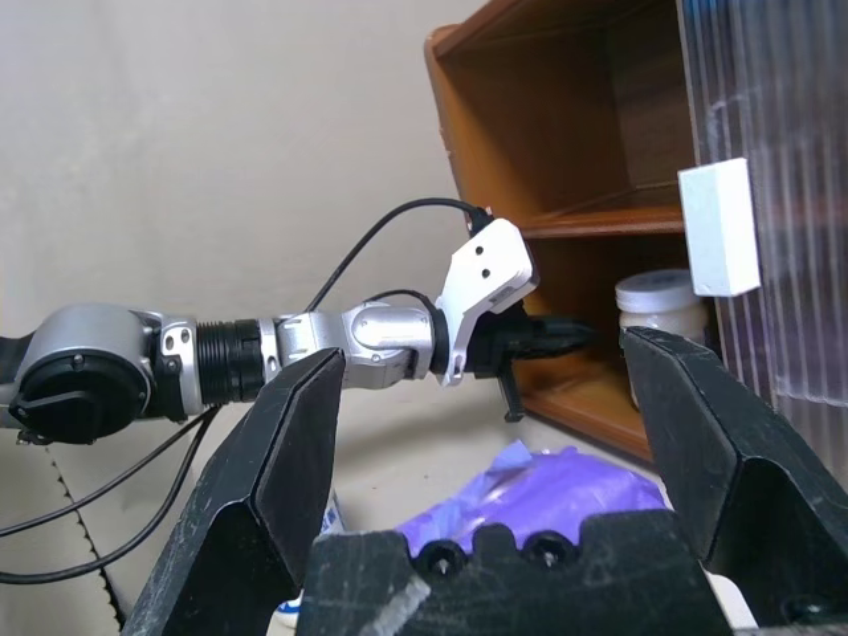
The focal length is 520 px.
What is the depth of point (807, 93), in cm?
21.4
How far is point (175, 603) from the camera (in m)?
0.057
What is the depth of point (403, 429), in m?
0.491
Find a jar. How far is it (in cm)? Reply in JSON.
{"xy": [657, 298], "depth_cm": 34.5}
